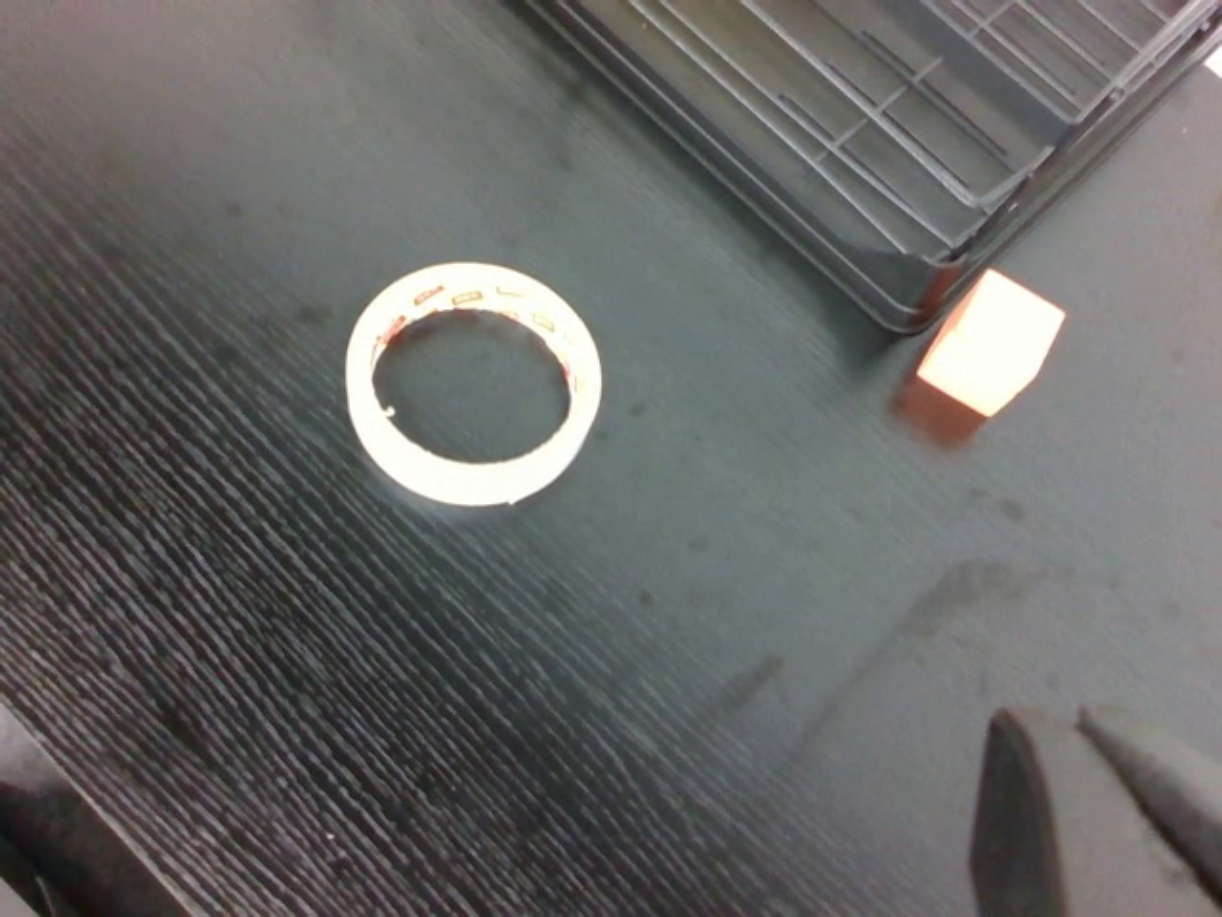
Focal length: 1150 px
The width across the tape roll works out to 0.094 m.
